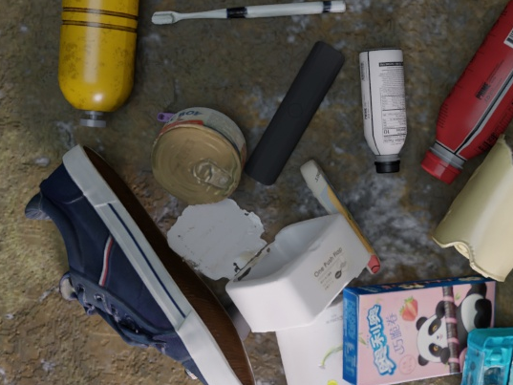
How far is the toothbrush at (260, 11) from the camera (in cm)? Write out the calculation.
Edge pixels: (150, 18), (345, 6)
Physical size parallel to the image plane ~ 18.6 cm
Apparent size = sqrt((345 - 150)**2 + (18 - 6)**2) = 195 px
Focal length ~ 880 px
Depth = focal length * physical size / apparent size = 880 * 18.6 / 195 = 83.9 cm
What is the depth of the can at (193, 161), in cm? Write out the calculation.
Edge pixels: (199, 106), (199, 204)
Physical size parallel to the image plane ~ 9.2 cm
Apparent size = 204 - 106 = 98 px
Depth = focal length * physical size / apparent size = 880 * 9.2 / 98 = 82.6 cm
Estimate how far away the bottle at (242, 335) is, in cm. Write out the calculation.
Edge pixels: (235, 305), (191, 378)
Physical size parallel to the image plane ~ 8.3 cm
Apparent size = sqrt((235 - 191)**2 + (378 - 305)**2) = 85 px
Depth = focal length * physical size / apparent size = 880 * 8.3 / 85 = 85.9 cm
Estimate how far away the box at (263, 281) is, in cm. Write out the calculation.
Edge pixels: (177, 253), (370, 254)
Physical size parallel to the image plane ~ 18.0 cm
Apparent size = sqrt((370 - 177)**2 + (254 - 253)**2) = 193 px
Depth = focal length * physical size / apparent size = 880 * 18.0 / 193 = 82.1 cm
